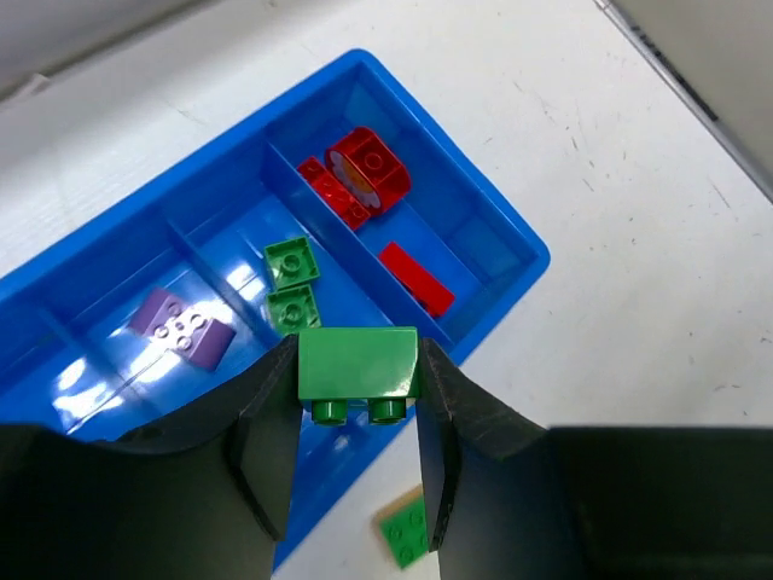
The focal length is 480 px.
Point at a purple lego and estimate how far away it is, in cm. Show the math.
Pixel: (173, 323)
Opposite edges: (141, 305), (224, 353)
Size in the image = √((224 − 141)² + (353 − 305)²) = 96 px
Real size ≈ 6.0 cm
Depth = focal length × real size ÷ size in the image = 480 × 6.0 ÷ 96 = 30.0 cm
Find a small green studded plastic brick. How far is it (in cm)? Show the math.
Pixel: (291, 259)
Opposite edges: (283, 240), (298, 284)
Size in the image = √((298 − 283)² + (284 − 240)²) = 46 px
Real size ≈ 3.3 cm
Depth = focal length × real size ÷ size in the image = 480 × 3.3 ÷ 46 = 34.4 cm
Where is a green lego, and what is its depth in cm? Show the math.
Pixel: (404, 526)
Opposite edges: (398, 507), (423, 555)
Size in the image = √((423 − 398)² + (555 − 507)²) = 54 px
Real size ≈ 3.5 cm
Depth = focal length × real size ÷ size in the image = 480 × 3.5 ÷ 54 = 31.1 cm
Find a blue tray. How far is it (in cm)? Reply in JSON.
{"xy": [81, 392], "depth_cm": 29.7}
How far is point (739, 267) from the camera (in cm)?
49.4
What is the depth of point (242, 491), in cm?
8.1
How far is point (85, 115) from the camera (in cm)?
34.1
